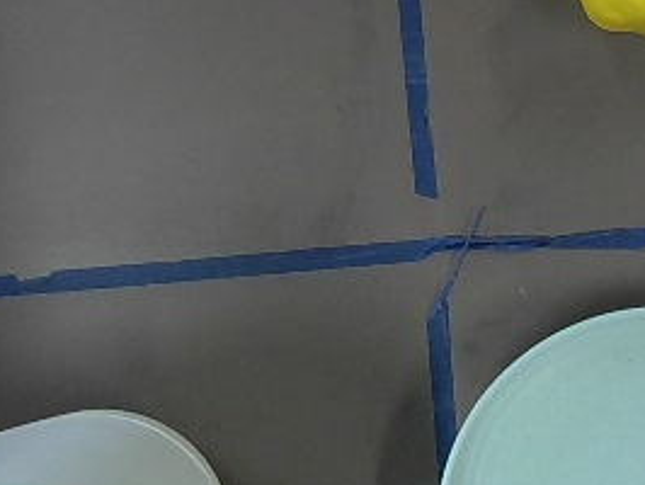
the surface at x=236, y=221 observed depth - 20.4 inches
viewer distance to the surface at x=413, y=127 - 20.0 inches
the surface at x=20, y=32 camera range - 20.3 inches
